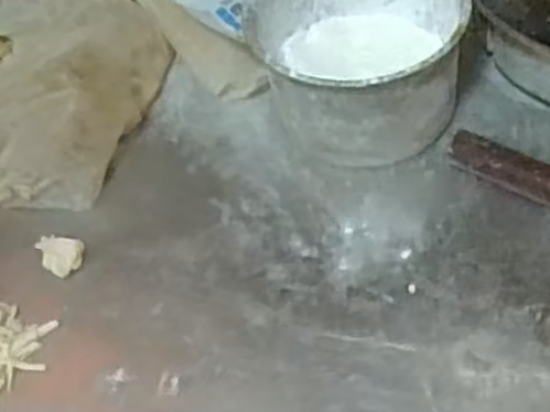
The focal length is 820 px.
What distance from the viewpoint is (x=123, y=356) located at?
54.7 centimetres

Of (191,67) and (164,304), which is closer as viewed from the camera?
(164,304)

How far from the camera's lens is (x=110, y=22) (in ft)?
2.137

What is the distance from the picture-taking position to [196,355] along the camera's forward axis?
1.760 feet

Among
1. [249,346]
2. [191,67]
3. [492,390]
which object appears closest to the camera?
[492,390]

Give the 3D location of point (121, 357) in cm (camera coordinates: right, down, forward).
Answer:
(-9.7, 9.7, 54.6)

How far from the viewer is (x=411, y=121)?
57.0cm

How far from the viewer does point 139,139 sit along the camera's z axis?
661 millimetres

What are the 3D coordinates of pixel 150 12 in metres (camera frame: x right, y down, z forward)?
(-0.102, -0.162, 0.713)

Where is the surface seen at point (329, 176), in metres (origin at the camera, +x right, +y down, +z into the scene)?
(0.040, -0.021, 0.605)

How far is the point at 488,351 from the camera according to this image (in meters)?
0.501

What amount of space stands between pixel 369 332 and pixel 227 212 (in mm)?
144

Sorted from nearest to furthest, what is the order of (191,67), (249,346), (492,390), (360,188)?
(492,390), (249,346), (360,188), (191,67)

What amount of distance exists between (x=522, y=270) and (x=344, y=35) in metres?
0.248

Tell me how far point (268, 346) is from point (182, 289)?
7.5 cm

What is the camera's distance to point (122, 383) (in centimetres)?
53.5

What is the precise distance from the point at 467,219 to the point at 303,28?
0.209 metres

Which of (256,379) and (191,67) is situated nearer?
(256,379)

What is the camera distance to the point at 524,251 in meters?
0.536

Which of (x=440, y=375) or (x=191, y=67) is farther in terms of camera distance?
(x=191, y=67)

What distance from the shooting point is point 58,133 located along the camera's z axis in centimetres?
60.5

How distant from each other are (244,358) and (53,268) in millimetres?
153

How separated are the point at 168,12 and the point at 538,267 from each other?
0.379 meters
